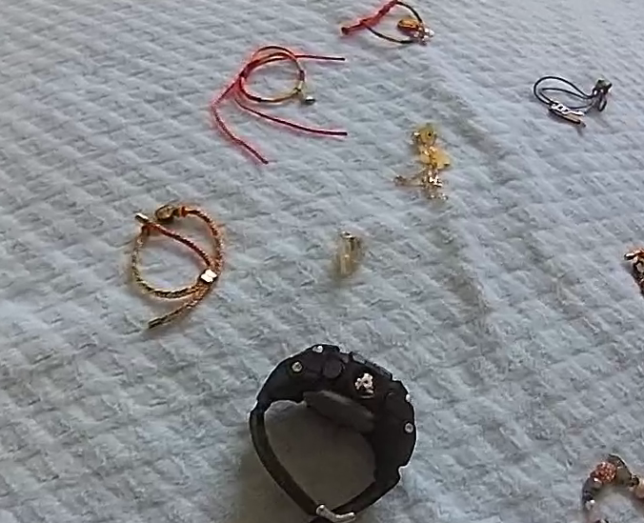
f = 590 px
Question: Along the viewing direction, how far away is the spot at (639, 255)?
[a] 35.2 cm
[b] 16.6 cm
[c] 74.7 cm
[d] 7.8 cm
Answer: a

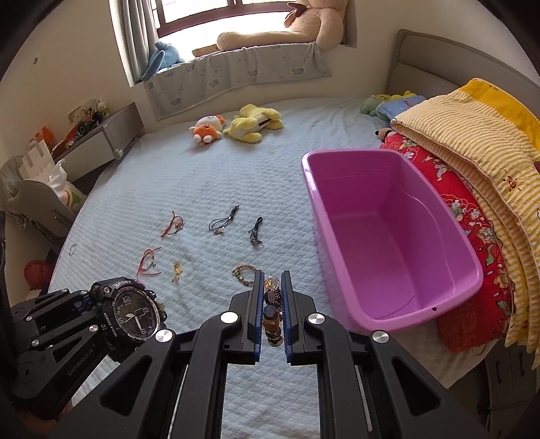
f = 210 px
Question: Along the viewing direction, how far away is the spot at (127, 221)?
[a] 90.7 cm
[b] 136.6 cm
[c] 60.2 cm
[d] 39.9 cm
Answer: c

